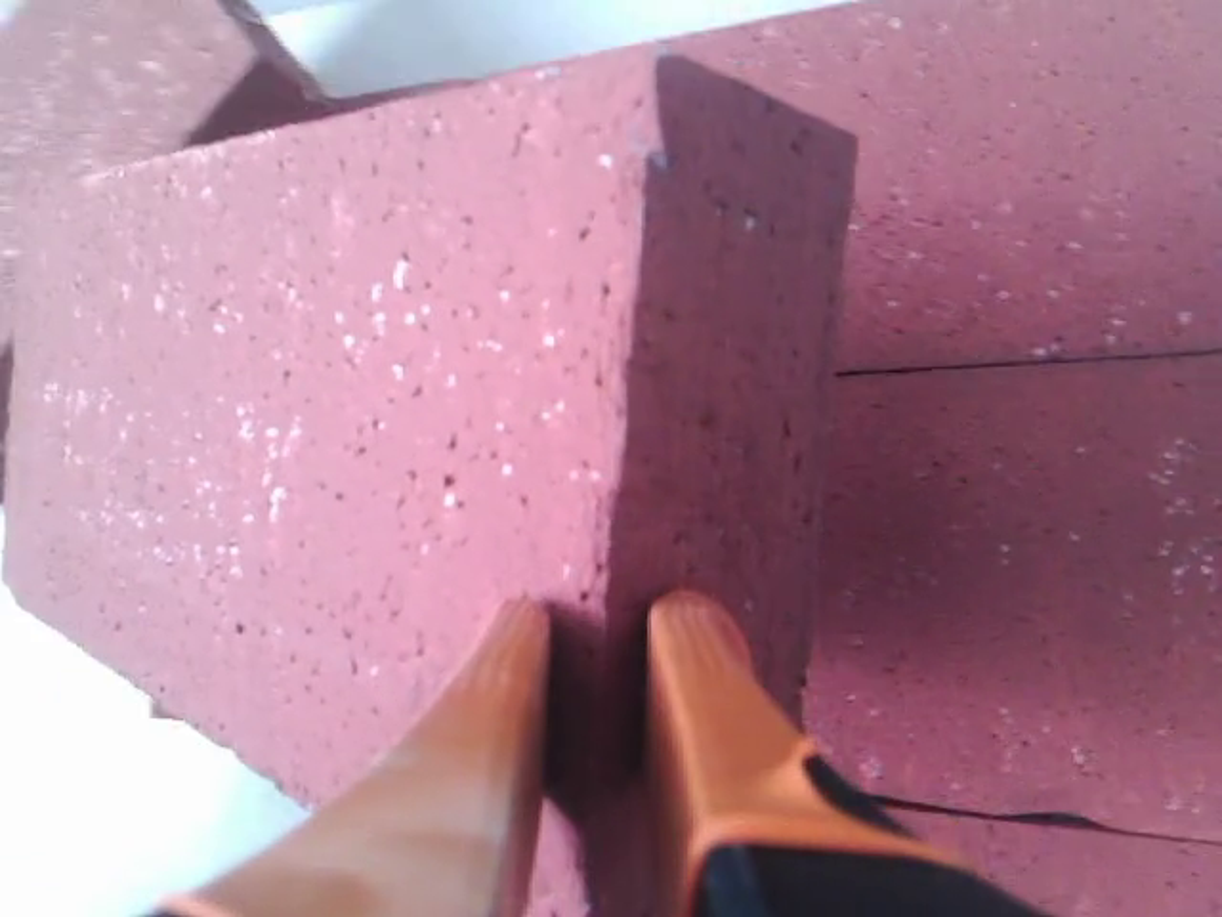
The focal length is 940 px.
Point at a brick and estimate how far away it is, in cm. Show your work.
Position in the image: (1020, 625)
Endpoints: (1014, 369), (1014, 810)
Apparent size = 810 - 369 = 441 px
Physical size ≈ 11.3 cm
Depth = focal length · physical size / apparent size = 940 · 11.3 / 441 = 24.1 cm
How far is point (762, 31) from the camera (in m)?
0.300
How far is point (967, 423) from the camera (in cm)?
25.6
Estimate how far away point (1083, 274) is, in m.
0.251
